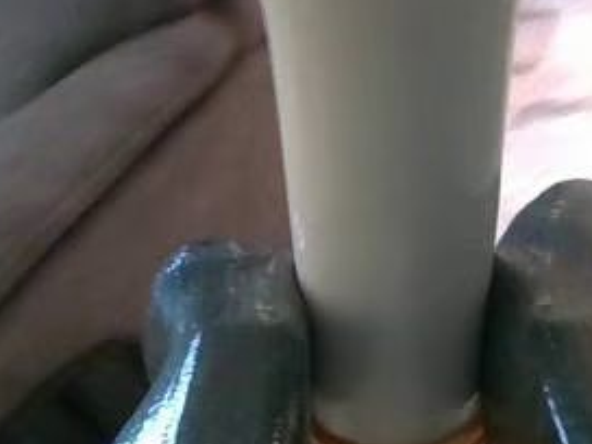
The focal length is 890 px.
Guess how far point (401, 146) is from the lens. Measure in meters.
Depth: 0.074 meters.
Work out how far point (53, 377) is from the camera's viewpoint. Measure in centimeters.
About 86.9 centimeters from the camera.
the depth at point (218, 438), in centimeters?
Somewhere near 6.3 centimeters.
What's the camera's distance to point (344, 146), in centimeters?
It's roughly 7.6 centimeters from the lens.
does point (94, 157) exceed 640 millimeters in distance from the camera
Yes
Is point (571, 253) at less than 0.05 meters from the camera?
No
